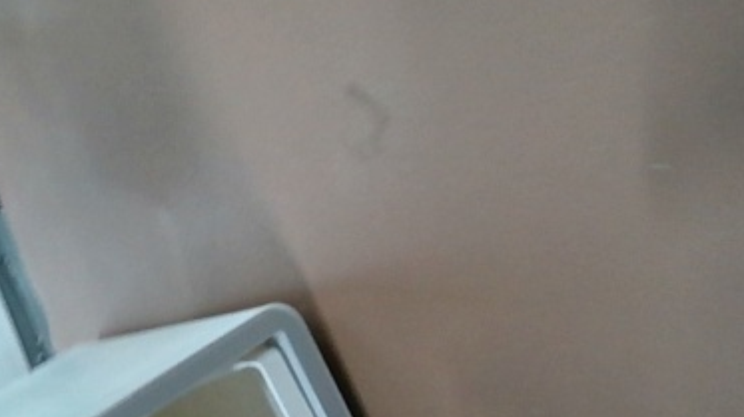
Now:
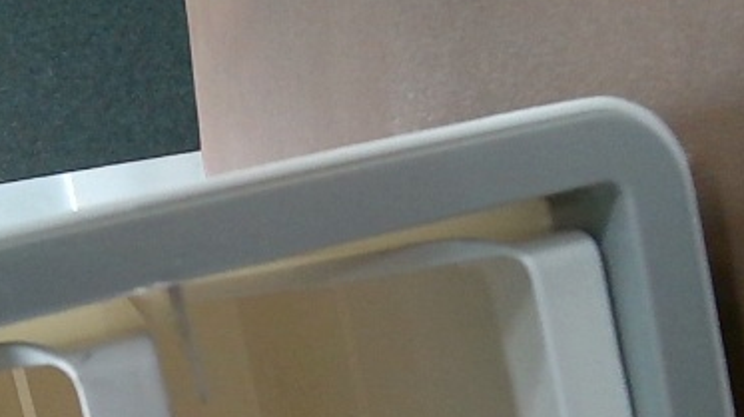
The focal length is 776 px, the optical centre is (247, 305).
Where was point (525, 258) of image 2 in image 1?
[257, 364]
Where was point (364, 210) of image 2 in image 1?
[203, 373]
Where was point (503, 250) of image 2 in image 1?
[247, 363]
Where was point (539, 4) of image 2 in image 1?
[238, 247]
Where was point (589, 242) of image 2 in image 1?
[277, 351]
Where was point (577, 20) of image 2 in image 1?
[255, 257]
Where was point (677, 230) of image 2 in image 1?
[304, 343]
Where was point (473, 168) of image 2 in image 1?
[233, 347]
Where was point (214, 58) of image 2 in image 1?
[31, 218]
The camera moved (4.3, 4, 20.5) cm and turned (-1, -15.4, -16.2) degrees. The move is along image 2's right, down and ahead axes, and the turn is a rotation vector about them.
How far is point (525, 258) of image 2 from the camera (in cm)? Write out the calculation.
Same point in image 1: (257, 364)
Lens distortion: small
Without the rotation = (257, 364) rotated by (1, 15.4, 16.2) degrees = (453, 383)
Disparity in y = 383 - 258 = 125 px
Pixels from centre = 383 - 305 = 78 px
Depth = (focal length · move down - pixels from centre · move ahead) / disparity = (776 · 4 - 78 · 20.5) / 125 = (3104 - 1599) / 125 = 1505 / 125 = 12.0 cm
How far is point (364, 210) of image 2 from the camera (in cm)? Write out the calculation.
Same point in image 1: (203, 373)
Lens distortion: small
Without the rotation = (203, 373) rotated by (1, 15.4, 16.2) degrees = (395, 375)
Disparity in y = 375 - 210 = 165 px
Pixels from centre = 375 - 305 = 70 px
Depth = (focal length · move down - pixels from centre · move ahead) / disparity = (776 · 4 - 70 · 20.5) / 165 = (3104 - 1435) / 165 = 1669 / 165 = 10.1 cm
